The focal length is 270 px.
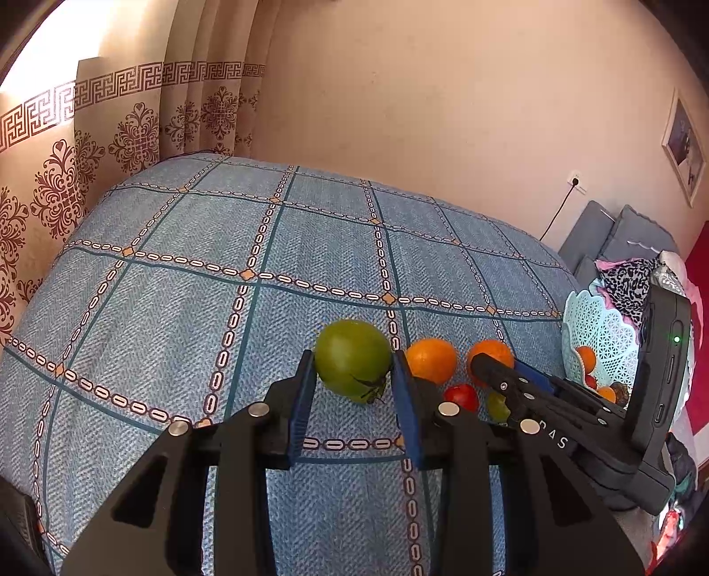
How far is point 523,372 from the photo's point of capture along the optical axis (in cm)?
17.9

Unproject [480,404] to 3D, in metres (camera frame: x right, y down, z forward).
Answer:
(0.108, 0.095, 0.195)

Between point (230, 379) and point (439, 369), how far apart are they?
0.143 meters

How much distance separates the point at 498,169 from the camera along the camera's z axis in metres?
1.016

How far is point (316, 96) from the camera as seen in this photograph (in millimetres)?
832

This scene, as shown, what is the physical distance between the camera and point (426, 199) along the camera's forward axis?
0.477m

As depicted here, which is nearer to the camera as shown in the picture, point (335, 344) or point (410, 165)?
point (335, 344)

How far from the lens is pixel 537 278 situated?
1.192 ft

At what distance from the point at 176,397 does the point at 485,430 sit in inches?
6.59

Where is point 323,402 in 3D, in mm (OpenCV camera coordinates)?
(-18, 73, 170)

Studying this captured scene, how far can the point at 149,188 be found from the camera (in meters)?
0.273

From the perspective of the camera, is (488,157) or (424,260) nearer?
(424,260)

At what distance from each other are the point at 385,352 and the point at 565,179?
60.31 inches

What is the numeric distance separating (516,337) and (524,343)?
0.014 metres

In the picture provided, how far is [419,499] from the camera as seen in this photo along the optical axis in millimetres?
134

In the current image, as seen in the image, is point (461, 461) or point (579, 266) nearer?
point (461, 461)

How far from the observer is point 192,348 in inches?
6.43

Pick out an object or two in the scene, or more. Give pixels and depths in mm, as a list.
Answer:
- green tomato (352,359): 108 mm
